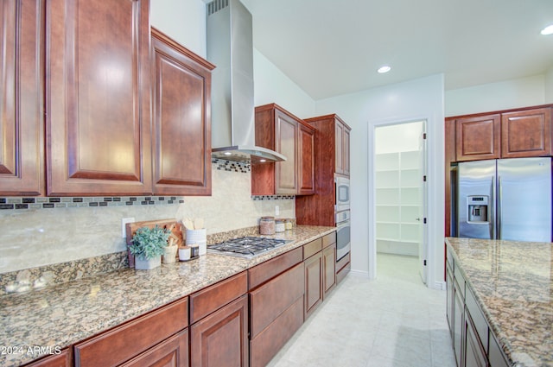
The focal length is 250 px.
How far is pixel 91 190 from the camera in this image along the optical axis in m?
1.06

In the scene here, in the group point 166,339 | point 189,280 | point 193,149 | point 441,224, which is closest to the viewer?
point 166,339

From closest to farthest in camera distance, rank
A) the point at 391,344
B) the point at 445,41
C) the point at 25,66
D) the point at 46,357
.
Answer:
the point at 46,357, the point at 25,66, the point at 391,344, the point at 445,41

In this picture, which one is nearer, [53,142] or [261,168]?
[53,142]

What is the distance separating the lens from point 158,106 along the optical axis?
1.37 metres

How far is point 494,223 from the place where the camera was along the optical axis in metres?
3.17

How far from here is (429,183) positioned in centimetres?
346

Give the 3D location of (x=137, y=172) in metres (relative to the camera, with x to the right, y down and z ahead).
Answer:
(-0.68, -0.06, 1.24)

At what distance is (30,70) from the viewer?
0.89 m

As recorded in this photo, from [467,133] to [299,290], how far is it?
313cm

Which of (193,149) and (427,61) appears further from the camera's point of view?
(427,61)

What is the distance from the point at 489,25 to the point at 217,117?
2.76 m

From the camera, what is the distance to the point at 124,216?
1.52 metres

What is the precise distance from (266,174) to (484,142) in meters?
3.00

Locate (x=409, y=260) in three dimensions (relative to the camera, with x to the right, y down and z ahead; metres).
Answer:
(2.55, 1.48, 4.84)

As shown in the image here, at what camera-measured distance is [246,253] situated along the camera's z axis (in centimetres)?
180

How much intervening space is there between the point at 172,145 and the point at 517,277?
1.97 metres

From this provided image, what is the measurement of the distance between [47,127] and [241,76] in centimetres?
150

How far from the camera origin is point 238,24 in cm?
209

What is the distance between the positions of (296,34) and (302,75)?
0.93m

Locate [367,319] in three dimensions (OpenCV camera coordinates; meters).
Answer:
(0.96, 1.42, 2.64)

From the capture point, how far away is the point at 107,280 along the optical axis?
50.3 inches

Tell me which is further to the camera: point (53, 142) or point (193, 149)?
point (193, 149)
